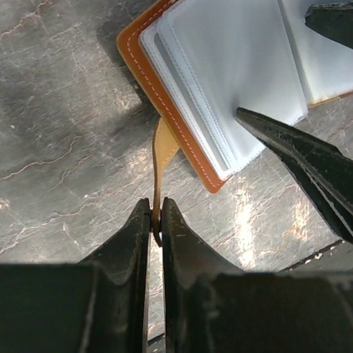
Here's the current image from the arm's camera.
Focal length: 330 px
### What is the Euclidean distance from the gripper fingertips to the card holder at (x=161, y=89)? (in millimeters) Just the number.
53

